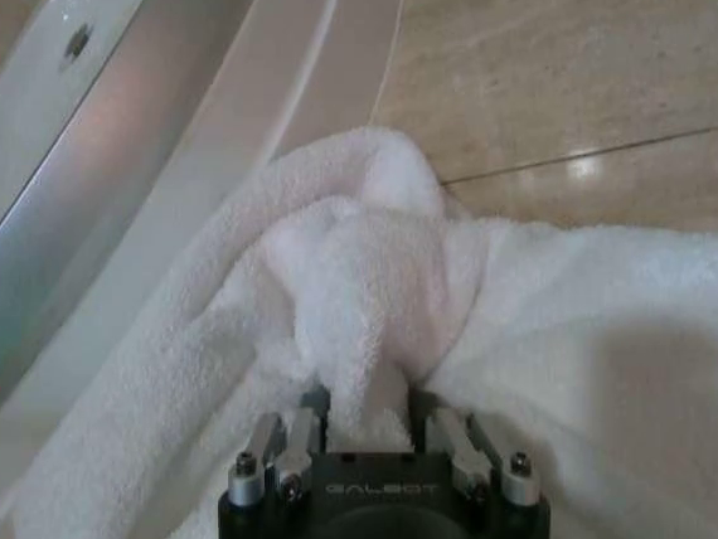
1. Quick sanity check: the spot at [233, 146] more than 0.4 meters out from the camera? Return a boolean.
false
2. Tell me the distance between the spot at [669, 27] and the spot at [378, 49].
0.228 meters
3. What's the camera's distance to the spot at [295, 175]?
0.264 meters
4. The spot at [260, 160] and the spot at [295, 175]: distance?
0.064 meters
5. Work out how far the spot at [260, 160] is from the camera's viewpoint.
0.315 meters
